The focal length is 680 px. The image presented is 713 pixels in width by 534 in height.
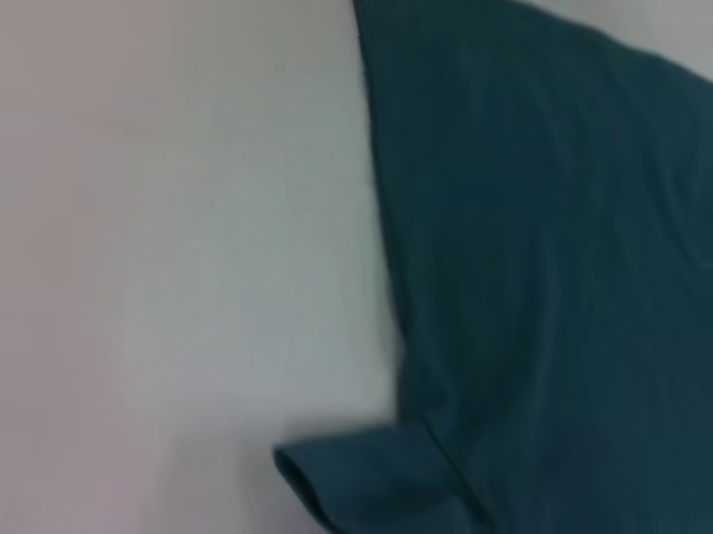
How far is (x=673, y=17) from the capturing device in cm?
71.4

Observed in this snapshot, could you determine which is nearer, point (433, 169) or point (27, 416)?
point (27, 416)

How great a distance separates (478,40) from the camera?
51.0cm

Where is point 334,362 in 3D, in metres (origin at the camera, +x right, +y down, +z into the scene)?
(-0.006, 0.041, 0.302)

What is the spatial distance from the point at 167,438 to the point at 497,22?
423mm

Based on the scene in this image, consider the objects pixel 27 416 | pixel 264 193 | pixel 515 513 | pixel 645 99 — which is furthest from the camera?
pixel 645 99

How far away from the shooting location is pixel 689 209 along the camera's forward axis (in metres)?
0.497

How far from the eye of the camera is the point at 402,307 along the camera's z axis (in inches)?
13.32

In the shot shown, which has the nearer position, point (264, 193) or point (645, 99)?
point (264, 193)

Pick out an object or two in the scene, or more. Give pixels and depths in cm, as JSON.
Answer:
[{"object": "sleeve cuff", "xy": [357, 480], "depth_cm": 27.4}]

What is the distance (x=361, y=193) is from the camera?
0.373 metres

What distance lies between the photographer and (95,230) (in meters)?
0.292

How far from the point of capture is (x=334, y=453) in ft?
0.908

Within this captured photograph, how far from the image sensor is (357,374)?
303 mm

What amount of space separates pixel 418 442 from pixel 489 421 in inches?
1.44

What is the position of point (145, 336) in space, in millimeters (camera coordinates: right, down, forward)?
(-82, 26, 274)

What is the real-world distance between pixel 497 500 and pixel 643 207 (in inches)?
10.80

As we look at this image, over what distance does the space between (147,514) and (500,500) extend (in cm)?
14.3
